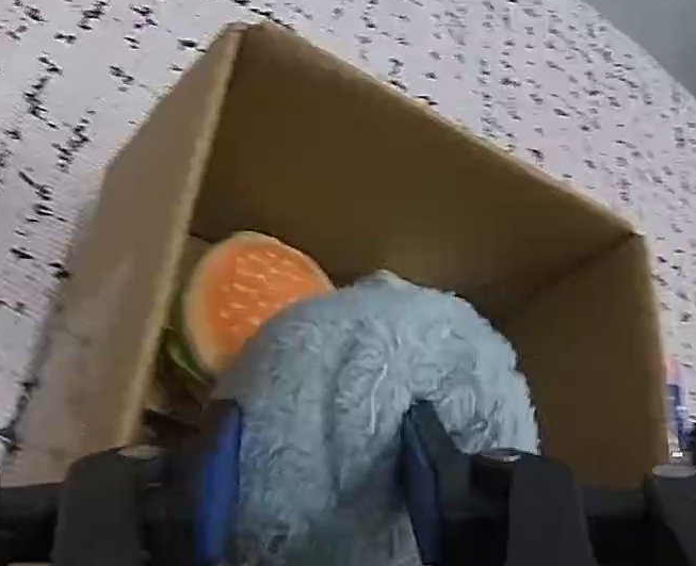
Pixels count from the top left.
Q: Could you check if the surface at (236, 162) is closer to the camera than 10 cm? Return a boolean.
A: False
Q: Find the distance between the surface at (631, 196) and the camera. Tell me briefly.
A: Looks like 51.4 cm.
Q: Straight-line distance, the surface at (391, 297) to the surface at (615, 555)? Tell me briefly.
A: ~7.2 cm
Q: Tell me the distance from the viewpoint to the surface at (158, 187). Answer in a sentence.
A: That's 18.0 cm.
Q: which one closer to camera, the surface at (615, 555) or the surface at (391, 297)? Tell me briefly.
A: The surface at (615, 555), I think.
